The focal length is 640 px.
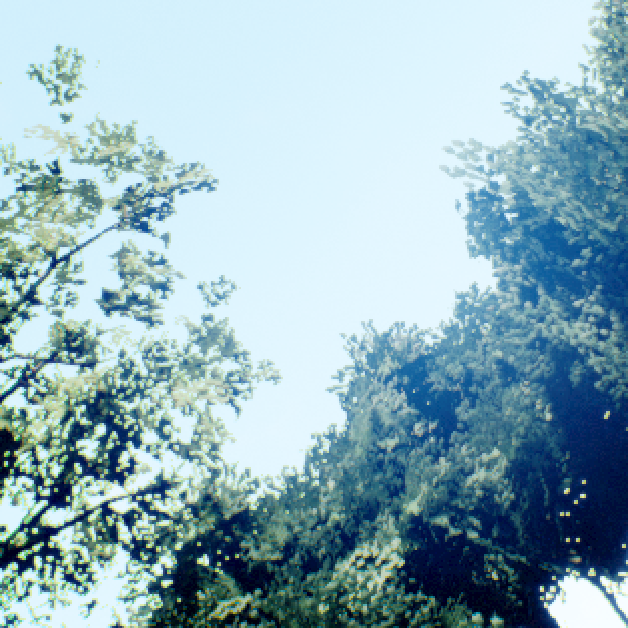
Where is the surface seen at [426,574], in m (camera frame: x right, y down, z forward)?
(5.61, 11.85, 32.07)

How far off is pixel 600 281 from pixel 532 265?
311 centimetres

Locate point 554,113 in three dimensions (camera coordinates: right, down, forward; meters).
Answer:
(12.84, -10.65, 31.29)

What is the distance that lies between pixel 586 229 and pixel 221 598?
2676 cm

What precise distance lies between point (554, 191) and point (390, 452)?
25.2 m

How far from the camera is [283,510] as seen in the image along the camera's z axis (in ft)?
118

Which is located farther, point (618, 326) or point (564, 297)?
point (564, 297)

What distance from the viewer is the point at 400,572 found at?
30093mm

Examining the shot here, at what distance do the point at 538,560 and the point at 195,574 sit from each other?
62.9 feet

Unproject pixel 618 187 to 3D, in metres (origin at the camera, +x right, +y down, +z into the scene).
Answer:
(9.92, -4.09, 19.17)

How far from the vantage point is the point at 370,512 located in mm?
35642

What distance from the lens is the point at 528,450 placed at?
110ft

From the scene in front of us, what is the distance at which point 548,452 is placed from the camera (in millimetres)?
37386

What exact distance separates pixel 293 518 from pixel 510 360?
15.4 metres

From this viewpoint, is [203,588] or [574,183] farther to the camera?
[203,588]

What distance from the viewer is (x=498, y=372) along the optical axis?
46.9m

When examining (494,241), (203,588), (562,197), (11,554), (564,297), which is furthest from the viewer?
(203,588)

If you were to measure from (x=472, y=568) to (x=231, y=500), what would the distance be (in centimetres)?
1263

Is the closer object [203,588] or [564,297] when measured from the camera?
[564,297]

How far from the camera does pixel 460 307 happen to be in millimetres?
51486

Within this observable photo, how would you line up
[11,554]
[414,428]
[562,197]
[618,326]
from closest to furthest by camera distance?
1. [11,554]
2. [562,197]
3. [618,326]
4. [414,428]

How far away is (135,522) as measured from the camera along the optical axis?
1569cm

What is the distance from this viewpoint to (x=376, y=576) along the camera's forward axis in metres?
29.4
